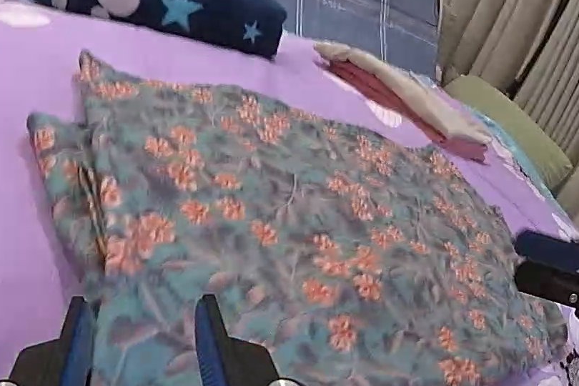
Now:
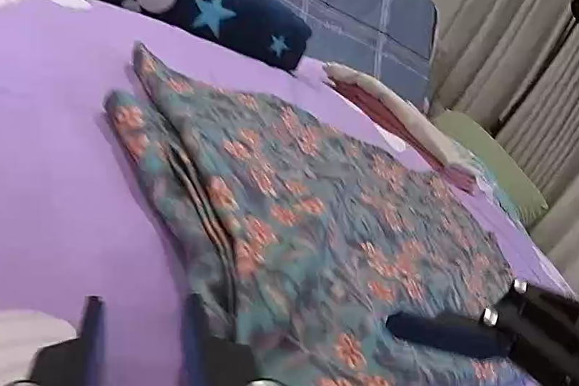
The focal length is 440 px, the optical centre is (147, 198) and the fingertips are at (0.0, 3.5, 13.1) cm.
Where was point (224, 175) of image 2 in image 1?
[123, 174]
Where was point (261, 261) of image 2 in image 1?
[147, 259]
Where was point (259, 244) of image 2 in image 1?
[150, 243]
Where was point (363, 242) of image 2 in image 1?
[316, 235]
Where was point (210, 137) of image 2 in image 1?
[125, 139]
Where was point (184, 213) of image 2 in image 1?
[77, 231]
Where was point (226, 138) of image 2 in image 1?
[151, 137]
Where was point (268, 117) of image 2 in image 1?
[217, 110]
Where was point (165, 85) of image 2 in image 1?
[94, 93]
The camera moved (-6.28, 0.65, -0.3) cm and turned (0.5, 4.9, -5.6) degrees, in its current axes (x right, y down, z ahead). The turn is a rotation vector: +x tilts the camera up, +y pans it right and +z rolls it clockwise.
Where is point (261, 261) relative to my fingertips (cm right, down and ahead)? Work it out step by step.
In image 1: (147, 259)
Lens distortion: small
With the camera's turn undone = (147, 259) rotated by (-0.5, -4.9, 5.6) degrees = (103, 261)
Disparity in x = 103 - 261 = -158 px
Pixels from centre = 103 - 147 = -44 px
Depth = (focal length * move right - pixels from centre * move ahead) / disparity = (440 * (-6.28) - (-44) * (-0.3)) / (-158) = (-2763.2 - 13.2) / (-158) = -2776.4 / (-158) = 17.6 cm
Right of the camera: about 4.7 cm
Down from the camera: about 2.6 cm
From the fingertips = (right, down, depth) - fingertips = (4.7, 2.6, 17.6) - (0.0, 3.5, 13.1) = (4.7, -0.9, 4.5) cm
Between the fingers? no
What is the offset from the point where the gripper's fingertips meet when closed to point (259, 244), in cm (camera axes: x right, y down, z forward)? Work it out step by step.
In image 1: (150, 243)
Lens distortion: small
With the camera's turn undone = (150, 243) rotated by (-0.5, -4.9, 5.6) degrees = (108, 245)
Disparity in x = 108 - 259 = -151 px
Pixels from centre = 108 - 147 = -39 px
Depth = (focal length * move right - pixels from centre * move ahead) / disparity = (440 * (-6.28) - (-39) * (-0.3)) / (-151) = (-2763.2 - 11.7) / (-151) = -2774.9 / (-151) = 18.4 cm
Right of the camera: about 4.8 cm
Down from the camera: about 2.0 cm
From the fingertips = (right, down, depth) - fingertips = (4.8, 2.0, 18.4) - (0.0, 3.5, 13.1) = (4.8, -1.5, 5.3) cm
Between the fingers? no
